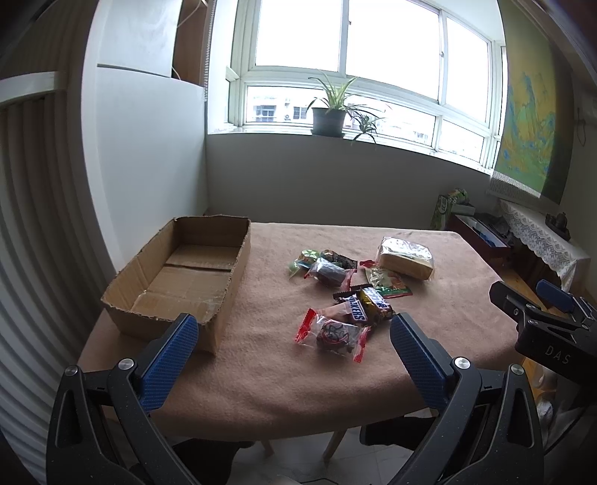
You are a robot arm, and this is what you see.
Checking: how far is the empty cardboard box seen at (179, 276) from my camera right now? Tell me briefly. Estimated at 354mm.
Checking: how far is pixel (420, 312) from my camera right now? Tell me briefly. Estimated at 319mm.
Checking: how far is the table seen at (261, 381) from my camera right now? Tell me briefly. Estimated at 218mm.
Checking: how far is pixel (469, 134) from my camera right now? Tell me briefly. Estimated at 1475mm.
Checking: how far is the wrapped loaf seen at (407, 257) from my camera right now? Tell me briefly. Estimated at 385mm.
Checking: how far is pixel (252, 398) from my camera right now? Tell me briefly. Estimated at 200mm.
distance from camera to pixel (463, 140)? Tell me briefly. Close to 1515mm.
